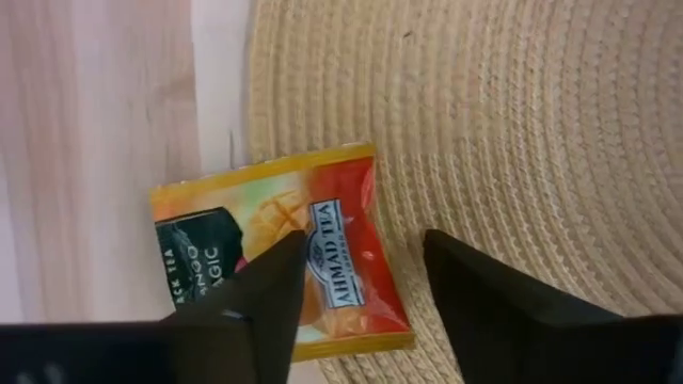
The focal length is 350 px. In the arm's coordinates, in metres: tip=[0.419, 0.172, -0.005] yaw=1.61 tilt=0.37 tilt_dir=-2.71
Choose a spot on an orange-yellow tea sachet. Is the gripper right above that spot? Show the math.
Orange-yellow tea sachet: at (333, 254)
Going straight down, the gripper lands at: (374, 250)
Offset right in the image ≈ -0.012 m
Offset up in the image ≈ 0.000 m
Image right, in the arm's axes = (cos(yaw), sin(yaw)) = (cos(1.61), sin(1.61)) = (-0.039, 0.999)
Image up, in the arm's axes = (-sin(yaw), cos(yaw)) = (-0.999, -0.039)
Move = offset right × image right + offset up × image up = -0.012 × (-0.039, 0.999) + 0.000 × (-0.999, -0.039) = (0.000, -0.012) m
Goal = tip + move = (0.419, 0.172) + (0.000, -0.012) = (0.419, 0.160) m
Distance to move = √(0.000² + (-0.012)²) = 0.012 m
Lined up (within 0.02 m)? 0.012 < 0.02, so yes
